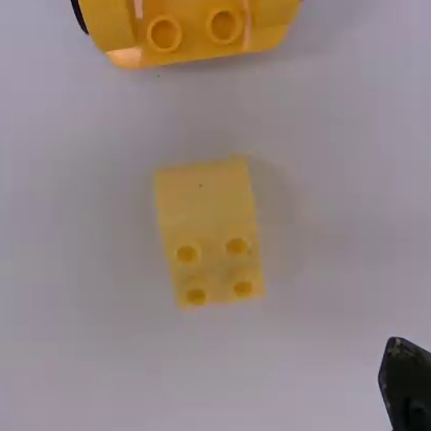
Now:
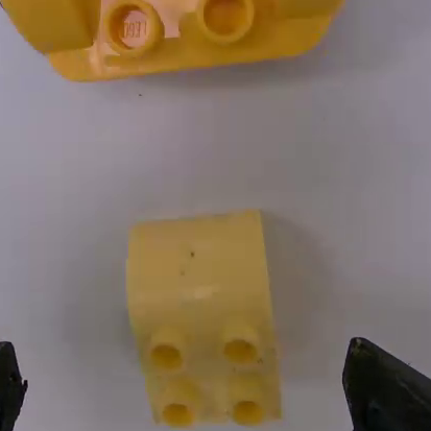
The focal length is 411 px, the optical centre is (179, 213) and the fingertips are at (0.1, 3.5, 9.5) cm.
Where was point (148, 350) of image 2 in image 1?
[174, 251]
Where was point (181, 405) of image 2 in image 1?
[198, 289]
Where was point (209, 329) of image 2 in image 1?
[215, 235]
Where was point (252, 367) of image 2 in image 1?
[244, 257]
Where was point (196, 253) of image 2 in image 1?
[203, 185]
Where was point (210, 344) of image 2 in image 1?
[216, 244]
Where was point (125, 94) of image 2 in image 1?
[149, 78]
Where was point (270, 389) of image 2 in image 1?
[257, 271]
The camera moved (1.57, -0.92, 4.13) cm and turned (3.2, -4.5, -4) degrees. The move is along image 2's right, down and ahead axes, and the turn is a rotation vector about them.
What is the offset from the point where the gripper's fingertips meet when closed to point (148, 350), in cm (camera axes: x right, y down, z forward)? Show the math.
Match in image 1: (174, 251)
Lens distortion: small
With the camera's turn undone = (174, 251) rotated by (-3.2, 4.5, 4) degrees = (203, 275)
Shift in y = 275 − 350 = -75 px
Pixels from centre = 275 − 213 = 62 px
Depth = (focal length × move down − pixels from centre × move ahead) ÷ shift = (411 × (-0.92) − 62 × 4.13) ÷ (-75) = (-378.12 − 256.06) ÷ (-75) = -634.18 ÷ (-75) = 8.5 cm
Right of the camera = (x − centre x) × depth ÷ focal length = (148 − 179) × 8.5 ÷ 411 = -0.6 cm
Down from the camera = (y − centre y) × depth ÷ focal length = (350 − 213) × 8.5 ÷ 411 = 2.8 cm
Offset = (right, down, depth) − fingertips = (-0.6, 2.8, 8.5) − (0.1, 3.5, 9.5) = (-0.7, -0.7, -1.0) cm
If I closed now, would that point be between the fingertips? maybe
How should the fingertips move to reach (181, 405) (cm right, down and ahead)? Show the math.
Match in image 1: (198, 289)
Lens distortion: small
With the camera's turn undone = (198, 289) rotated by (-3.2, 4.5, 4) degrees = (225, 316)
Shift in y = 316 − 405 = -89 px
Pixels from centre = 316 − 213 = 103 px
Depth = (focal length × move down − pixels from centre × move ahead) ÷ shift = (411 × (-0.92) − 103 × 4.13) ÷ (-89) = (-378.12 − 425.39) ÷ (-89) = -803.51 ÷ (-89) = 9.0 cm
Right of the camera = (x − centre x) × depth ÷ focal length = (181 − 179) × 9.0 ÷ 411 = 0.0 cm
Down from the camera = (y − centre y) × depth ÷ focal length = (405 − 213) × 9.0 ÷ 411 = 4.2 cm
Offset = (right, down, depth) − fingertips = (0.0, 4.2, 9.0) − (0.1, 3.5, 9.5) = (-0.1, 0.7, -0.5) cm
If I closed now, would that point be between the fingertips? yes
